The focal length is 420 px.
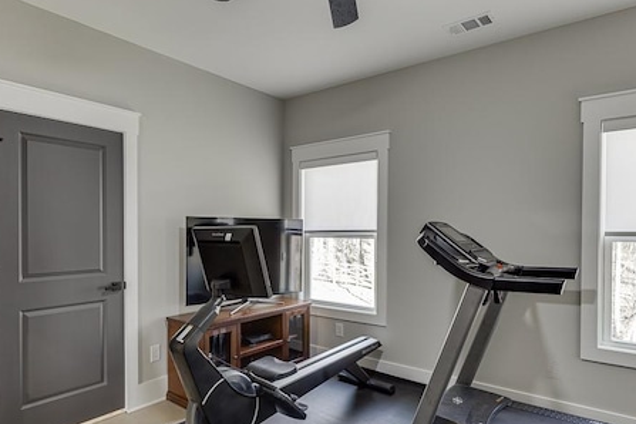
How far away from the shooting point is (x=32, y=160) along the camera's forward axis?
2.46 meters

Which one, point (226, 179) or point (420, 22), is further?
point (226, 179)

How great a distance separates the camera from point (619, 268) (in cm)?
298

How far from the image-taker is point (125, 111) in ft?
9.80

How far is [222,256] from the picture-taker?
216cm

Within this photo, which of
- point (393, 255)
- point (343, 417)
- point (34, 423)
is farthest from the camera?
point (393, 255)

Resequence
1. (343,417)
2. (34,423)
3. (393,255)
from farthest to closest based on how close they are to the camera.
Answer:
(393,255)
(343,417)
(34,423)

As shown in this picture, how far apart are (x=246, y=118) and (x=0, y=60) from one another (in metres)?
2.13

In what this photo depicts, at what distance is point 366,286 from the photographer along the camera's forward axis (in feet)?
13.2

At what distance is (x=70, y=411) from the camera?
2.59m

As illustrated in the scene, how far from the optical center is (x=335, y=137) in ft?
13.8

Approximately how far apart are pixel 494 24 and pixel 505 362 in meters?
2.43

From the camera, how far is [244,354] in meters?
3.34

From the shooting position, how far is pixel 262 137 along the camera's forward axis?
14.2 feet

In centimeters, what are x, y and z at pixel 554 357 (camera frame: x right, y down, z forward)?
(164, 103, 309)

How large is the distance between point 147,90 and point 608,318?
3652mm

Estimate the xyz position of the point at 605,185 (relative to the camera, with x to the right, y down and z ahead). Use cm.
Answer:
(188, -16, 301)

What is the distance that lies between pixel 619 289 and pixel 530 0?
195cm

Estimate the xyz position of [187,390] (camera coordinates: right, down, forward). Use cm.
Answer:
(-70, 96, 213)

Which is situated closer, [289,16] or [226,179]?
[289,16]

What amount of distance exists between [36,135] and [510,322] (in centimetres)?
352

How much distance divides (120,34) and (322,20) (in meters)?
1.45

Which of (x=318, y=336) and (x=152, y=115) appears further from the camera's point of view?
(x=318, y=336)
